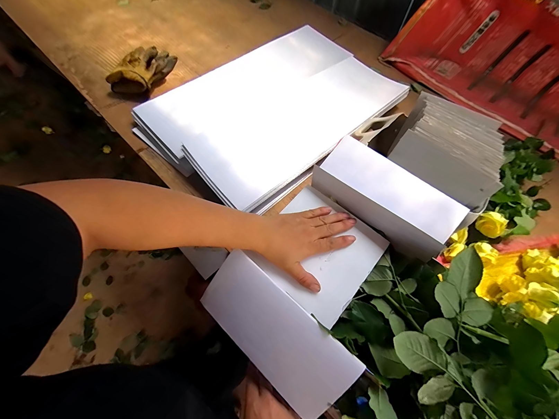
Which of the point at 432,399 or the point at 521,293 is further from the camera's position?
the point at 521,293

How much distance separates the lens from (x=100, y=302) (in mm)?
1243

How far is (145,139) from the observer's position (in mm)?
623

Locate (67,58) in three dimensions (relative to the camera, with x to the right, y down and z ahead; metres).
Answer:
(-0.639, -0.454, 0.742)

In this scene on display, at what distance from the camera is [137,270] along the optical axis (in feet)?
4.354

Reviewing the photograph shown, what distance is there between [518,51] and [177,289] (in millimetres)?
1624

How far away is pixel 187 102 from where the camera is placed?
2.114ft

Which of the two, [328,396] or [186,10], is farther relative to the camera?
[186,10]

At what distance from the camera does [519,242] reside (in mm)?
534

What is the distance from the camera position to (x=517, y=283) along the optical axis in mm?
451

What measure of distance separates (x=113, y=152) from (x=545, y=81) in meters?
2.146

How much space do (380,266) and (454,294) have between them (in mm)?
87

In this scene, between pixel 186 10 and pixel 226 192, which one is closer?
pixel 226 192

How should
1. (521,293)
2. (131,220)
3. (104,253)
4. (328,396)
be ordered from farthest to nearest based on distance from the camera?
(104,253) > (521,293) > (328,396) > (131,220)

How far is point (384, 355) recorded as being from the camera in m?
0.292

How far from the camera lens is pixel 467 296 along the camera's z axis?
12.12 inches

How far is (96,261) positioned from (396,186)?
1570 millimetres

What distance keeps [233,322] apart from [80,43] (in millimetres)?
1020

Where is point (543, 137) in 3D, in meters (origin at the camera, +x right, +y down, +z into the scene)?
(0.730, -0.200, 0.682)

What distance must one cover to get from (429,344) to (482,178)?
0.989ft

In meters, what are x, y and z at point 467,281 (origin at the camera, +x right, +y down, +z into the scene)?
(0.237, 0.091, 0.310)

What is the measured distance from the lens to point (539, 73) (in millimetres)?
774

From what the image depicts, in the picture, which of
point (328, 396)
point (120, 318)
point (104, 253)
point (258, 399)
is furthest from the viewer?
point (104, 253)
